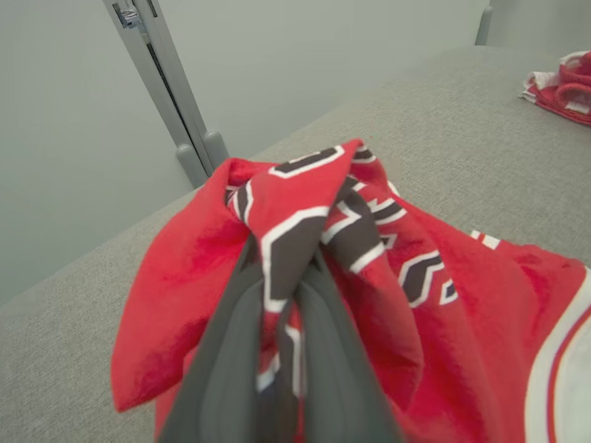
What's the camera depth reading for the spot at pixel x=26, y=273 (inches)?
=> around 21.5 inches
camera to the spot at pixel x=510, y=73 distance pls
In inches, please.
=> around 15.6 inches
What is the distance between the camera and the spot at pixel x=483, y=335 (inches)?
=> around 6.0 inches
Work out whether the spot at pixel x=154, y=163 or the spot at pixel x=23, y=28 is the more distant one.
=> the spot at pixel x=154, y=163
How far does the spot at pixel x=292, y=91 lie from the point of view of this shot (inches)?
=> around 27.5 inches
